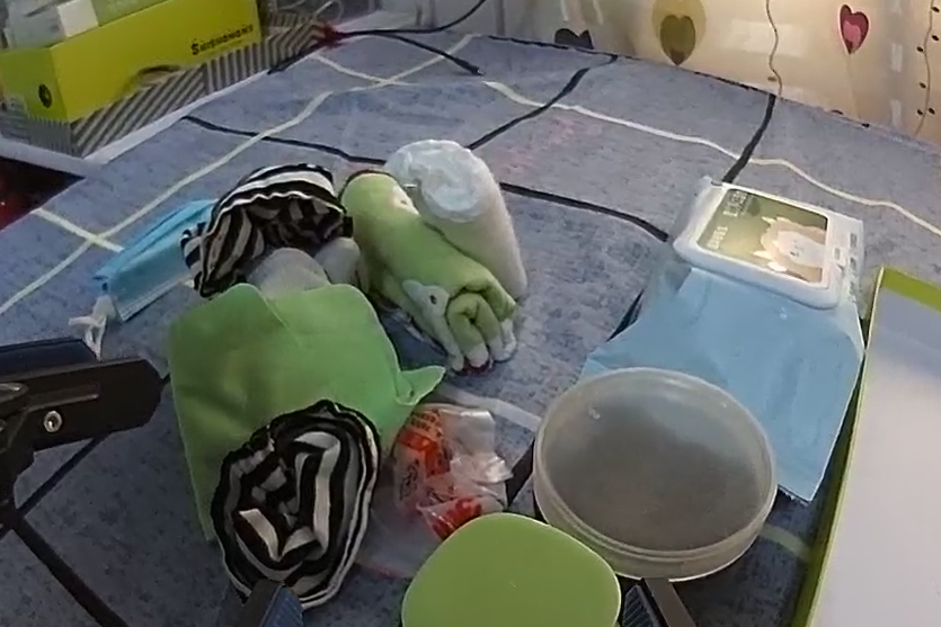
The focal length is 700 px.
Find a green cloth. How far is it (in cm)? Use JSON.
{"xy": [450, 296], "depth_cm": 26.1}
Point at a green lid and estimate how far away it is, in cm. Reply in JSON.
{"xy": [513, 606], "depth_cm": 15.7}
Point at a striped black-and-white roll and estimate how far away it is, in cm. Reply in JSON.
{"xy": [293, 494], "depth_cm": 21.8}
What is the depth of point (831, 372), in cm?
20.9
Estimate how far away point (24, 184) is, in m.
0.918
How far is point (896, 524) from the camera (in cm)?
22.8
